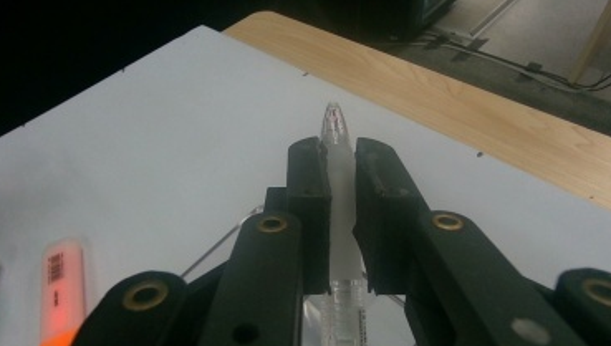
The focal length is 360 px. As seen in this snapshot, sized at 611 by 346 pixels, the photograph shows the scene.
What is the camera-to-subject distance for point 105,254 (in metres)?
0.282

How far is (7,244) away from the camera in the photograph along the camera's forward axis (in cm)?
30.0

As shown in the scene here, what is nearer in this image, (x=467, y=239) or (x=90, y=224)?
(x=467, y=239)

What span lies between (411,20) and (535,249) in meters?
1.431

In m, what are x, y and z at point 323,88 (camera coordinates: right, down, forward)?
(0.019, -0.089, 0.380)

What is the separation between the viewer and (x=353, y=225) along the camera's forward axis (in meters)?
0.093

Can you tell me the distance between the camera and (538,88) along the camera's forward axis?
53.63 inches

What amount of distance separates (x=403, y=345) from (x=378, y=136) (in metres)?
0.177

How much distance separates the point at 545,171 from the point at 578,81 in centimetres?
139.5

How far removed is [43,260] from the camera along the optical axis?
10.54 inches

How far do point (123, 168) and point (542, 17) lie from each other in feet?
6.551

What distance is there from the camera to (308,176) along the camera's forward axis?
0.289ft

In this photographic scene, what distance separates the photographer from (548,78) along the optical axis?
1391 mm

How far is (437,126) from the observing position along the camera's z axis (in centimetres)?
35.4

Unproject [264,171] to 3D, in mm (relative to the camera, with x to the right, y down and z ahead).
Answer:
(-36, -1, 316)

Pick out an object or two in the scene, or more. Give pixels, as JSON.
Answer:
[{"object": "clear box", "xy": [217, 250]}]

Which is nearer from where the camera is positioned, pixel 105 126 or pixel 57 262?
pixel 57 262

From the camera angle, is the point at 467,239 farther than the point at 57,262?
No
